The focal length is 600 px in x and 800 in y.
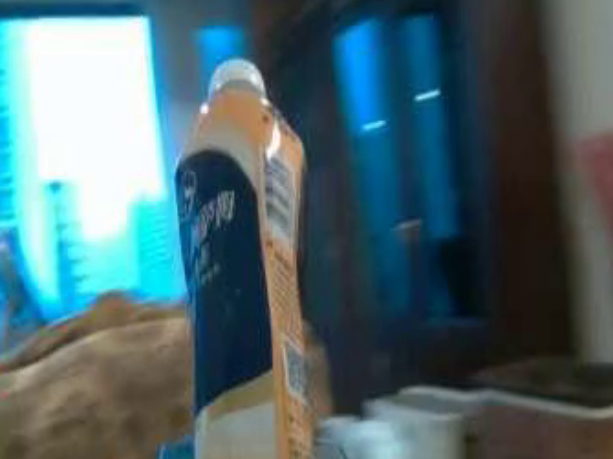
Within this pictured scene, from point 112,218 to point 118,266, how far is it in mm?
220

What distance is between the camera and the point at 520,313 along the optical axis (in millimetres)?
2285

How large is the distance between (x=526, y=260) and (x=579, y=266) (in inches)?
9.90

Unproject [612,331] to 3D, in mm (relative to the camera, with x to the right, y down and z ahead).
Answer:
(1098, 284, 2323)

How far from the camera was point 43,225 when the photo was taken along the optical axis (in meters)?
3.328

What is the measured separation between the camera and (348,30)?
2.892 m

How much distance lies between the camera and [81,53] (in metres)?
3.457

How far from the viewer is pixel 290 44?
336.2cm

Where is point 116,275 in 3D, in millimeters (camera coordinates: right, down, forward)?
(-1137, 202, 3422)

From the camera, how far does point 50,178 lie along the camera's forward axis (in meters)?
3.356

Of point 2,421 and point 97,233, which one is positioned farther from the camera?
point 97,233

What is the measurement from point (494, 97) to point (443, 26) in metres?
0.285

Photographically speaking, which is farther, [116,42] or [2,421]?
[116,42]

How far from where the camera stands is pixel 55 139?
3.376 m

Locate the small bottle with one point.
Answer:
[242,324]

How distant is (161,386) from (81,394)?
0.183 meters

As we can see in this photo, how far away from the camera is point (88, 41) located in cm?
348.0

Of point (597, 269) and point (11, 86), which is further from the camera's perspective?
point (11, 86)
